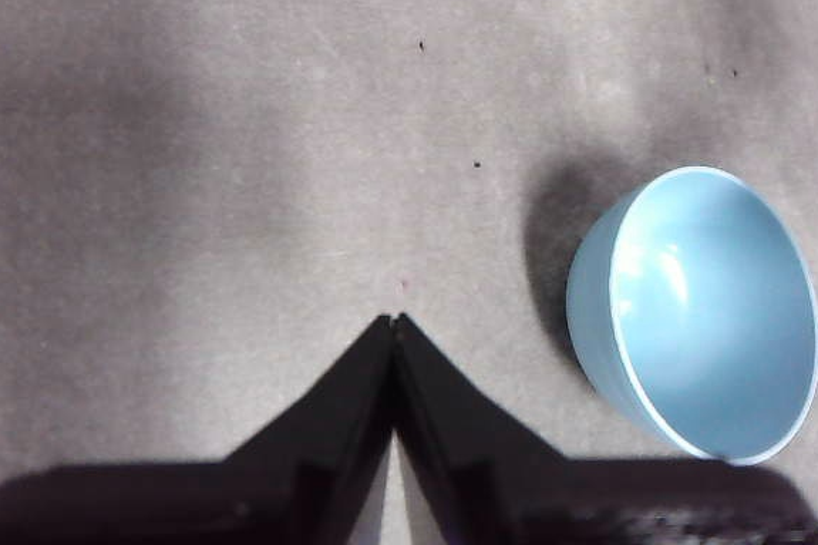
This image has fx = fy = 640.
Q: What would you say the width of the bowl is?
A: Just about 4.5in.
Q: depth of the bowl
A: Around 12.5in.
